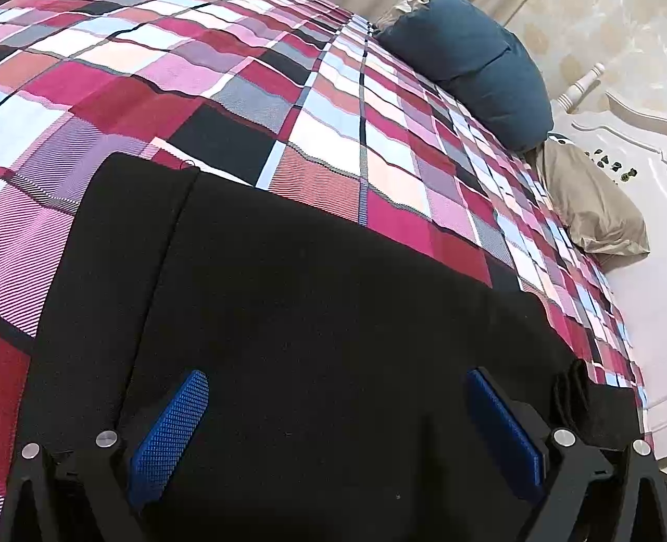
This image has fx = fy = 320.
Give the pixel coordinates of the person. I can't tell, because I don't see any person.
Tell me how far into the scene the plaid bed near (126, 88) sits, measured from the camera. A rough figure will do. 6 inches
